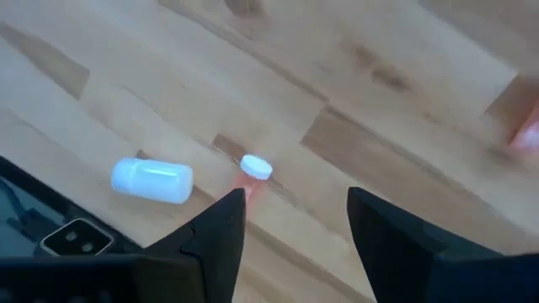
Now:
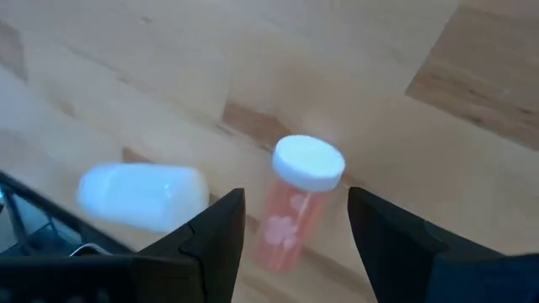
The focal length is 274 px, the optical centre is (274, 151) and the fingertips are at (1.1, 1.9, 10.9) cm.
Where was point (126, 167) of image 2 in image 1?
[147, 160]
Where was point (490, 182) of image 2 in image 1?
[330, 185]
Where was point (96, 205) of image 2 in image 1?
[125, 182]
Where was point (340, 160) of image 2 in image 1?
[270, 167]
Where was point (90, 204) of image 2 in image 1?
[120, 181]
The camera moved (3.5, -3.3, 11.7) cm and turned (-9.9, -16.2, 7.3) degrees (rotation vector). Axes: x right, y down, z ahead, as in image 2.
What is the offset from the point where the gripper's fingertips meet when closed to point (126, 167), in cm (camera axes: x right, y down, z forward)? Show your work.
Match in image 1: (147, 160)
Lens distortion: small
Without the rotation = (147, 160) rotated by (9.9, 16.2, -7.3) degrees = (231, 124)
Shift in x = 231 - 126 = 105 px
Pixels from centre = 231 - 274 = -43 px
Depth = (focal length · move right - pixels from centre · move ahead) / shift = (274 · 3.5 - (-43) · 11.7) / 105 = (959 - (-503.1)) / 105 = 1462.1 / 105 = 13.9 cm
Right of the camera = (x - centre x) · depth / focal length = (126 - 274) · 13.9 / 274 = -7.5 cm
Down from the camera = (y - centre y) · depth / focal length = (167 - 151) · 13.9 / 274 = 0.8 cm
Offset = (right, down, depth) - fingertips = (-7.5, 0.8, 13.9) - (1.1, 1.9, 10.9) = (-8.6, -1.1, 3.0) cm
Between the fingers? no
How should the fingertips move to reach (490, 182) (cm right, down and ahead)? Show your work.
Match in image 1: (330, 185)
Lens distortion: small
Without the rotation = (330, 185) rotated by (9.9, 16.2, -7.3) degrees = (419, 125)
Shift in x = 419 - 490 = -71 px
Pixels from centre = 419 - 274 = 145 px
Depth = (focal length · move right - pixels from centre · move ahead) / shift = (274 · 3.5 - 145 · 11.7) / (-71) = (959 - 1696.5) / (-71) = -737.5 / (-71) = 10.4 cm
Right of the camera = (x - centre x) · depth / focal length = (490 - 274) · 10.4 / 274 = 8.2 cm
Down from the camera = (y - centre y) · depth / focal length = (182 - 151) · 10.4 / 274 = 1.2 cm
Offset = (right, down, depth) - fingertips = (8.2, 1.2, 10.4) - (1.1, 1.9, 10.9) = (7.1, -0.7, -0.5) cm
Between the fingers? no
